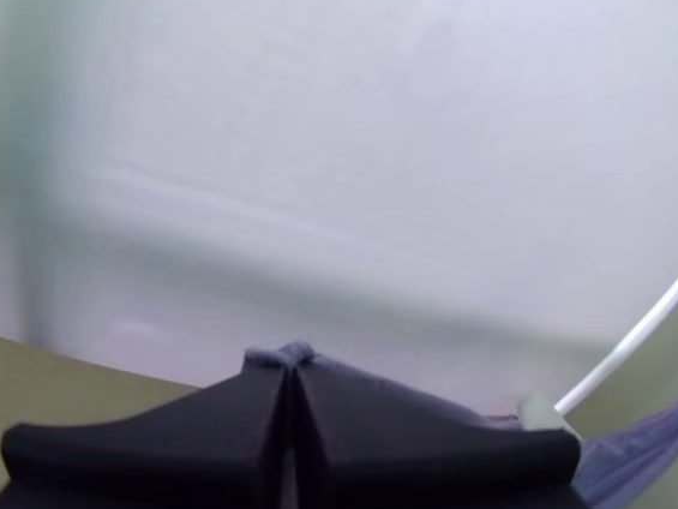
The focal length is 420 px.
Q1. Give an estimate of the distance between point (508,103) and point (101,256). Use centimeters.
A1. 50.4 centimeters

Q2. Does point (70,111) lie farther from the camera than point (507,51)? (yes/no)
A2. no

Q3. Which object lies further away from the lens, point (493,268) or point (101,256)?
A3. point (493,268)

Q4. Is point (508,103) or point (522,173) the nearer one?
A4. point (508,103)

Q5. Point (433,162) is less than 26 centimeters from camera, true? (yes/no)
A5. no

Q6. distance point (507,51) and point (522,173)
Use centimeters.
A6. 16.9 centimeters

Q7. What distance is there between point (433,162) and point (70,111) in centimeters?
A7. 38.9 centimeters

